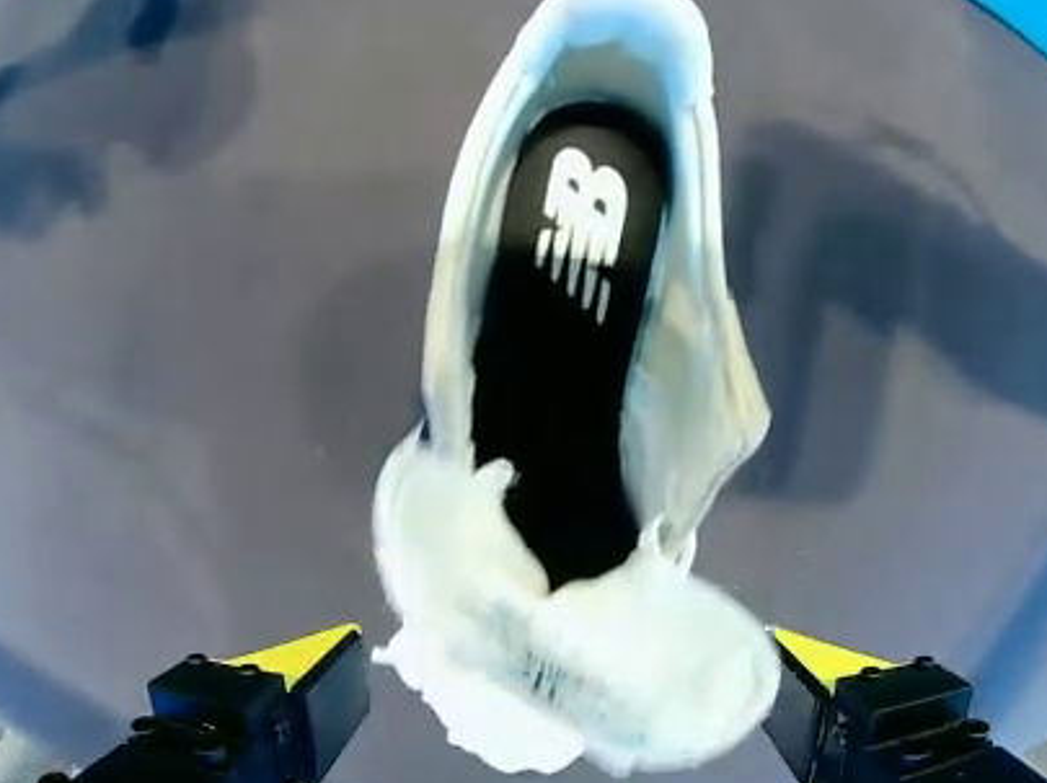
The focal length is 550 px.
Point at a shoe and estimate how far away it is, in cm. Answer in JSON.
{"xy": [593, 396], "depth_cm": 19.3}
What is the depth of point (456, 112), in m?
0.202
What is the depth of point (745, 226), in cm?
22.5
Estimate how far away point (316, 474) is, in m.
0.223
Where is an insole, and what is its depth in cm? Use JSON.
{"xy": [564, 306], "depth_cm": 18.7}
